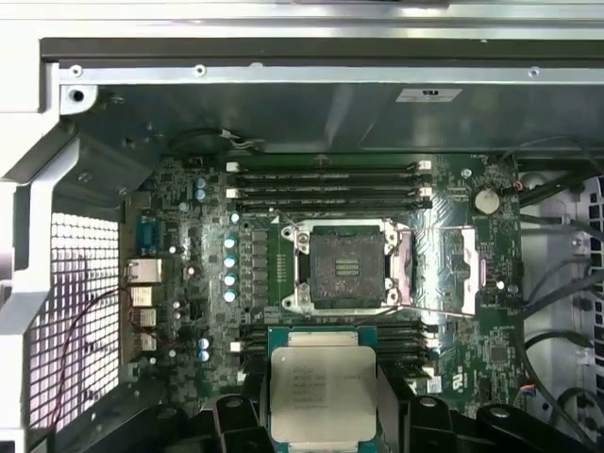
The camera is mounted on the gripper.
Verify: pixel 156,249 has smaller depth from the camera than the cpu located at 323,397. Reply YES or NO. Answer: NO
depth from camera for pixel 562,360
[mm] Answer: Pixel 562,360 sits about 312 millimetres away.
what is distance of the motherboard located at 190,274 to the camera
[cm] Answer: 29.2 centimetres.
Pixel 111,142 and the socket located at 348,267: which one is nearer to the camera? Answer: pixel 111,142
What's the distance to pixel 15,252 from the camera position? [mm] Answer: 160 millimetres or so.
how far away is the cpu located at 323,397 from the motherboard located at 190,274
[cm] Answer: roughly 17.7 centimetres
